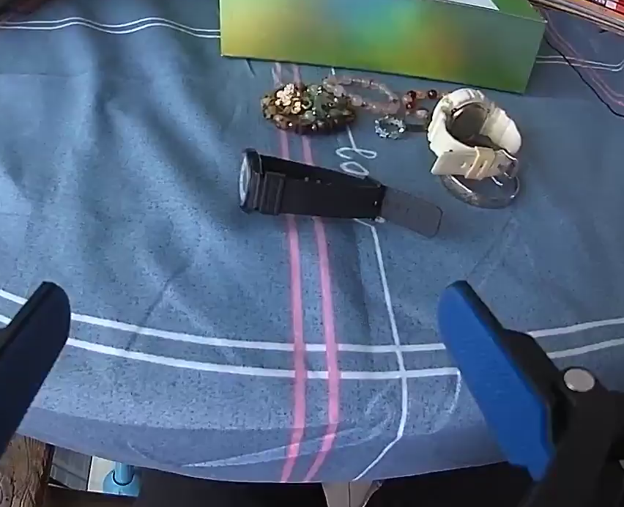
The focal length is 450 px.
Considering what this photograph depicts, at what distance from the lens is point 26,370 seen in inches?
3.17

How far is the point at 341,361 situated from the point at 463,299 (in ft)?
0.33

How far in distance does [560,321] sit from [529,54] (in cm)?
23.3

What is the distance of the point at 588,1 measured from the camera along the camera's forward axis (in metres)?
0.49

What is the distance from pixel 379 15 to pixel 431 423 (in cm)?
28.5

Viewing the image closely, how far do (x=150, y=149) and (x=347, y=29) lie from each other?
18.1 centimetres

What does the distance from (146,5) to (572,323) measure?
477mm

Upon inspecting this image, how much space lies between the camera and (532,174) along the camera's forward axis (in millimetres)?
291

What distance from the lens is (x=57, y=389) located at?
17.1 cm

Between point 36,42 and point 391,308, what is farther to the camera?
point 36,42

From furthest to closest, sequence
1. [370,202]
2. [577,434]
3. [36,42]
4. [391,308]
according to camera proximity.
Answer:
[36,42], [370,202], [391,308], [577,434]

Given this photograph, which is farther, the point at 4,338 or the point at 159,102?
the point at 159,102

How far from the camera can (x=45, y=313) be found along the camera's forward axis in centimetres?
9.0

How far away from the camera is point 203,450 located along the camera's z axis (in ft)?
0.60

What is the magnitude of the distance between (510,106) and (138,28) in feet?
1.15

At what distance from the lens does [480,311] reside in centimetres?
10.2

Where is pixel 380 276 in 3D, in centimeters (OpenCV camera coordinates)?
(3.5, 1.2, 22.9)

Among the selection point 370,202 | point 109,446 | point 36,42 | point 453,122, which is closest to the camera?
point 109,446

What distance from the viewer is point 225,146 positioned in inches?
10.87

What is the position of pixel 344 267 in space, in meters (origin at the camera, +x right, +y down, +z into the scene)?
(0.016, 0.007, 0.228)

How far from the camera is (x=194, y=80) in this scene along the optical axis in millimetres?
320

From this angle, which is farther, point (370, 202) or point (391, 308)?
point (370, 202)

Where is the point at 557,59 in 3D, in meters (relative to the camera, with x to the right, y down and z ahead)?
(0.286, -0.198, 0.420)
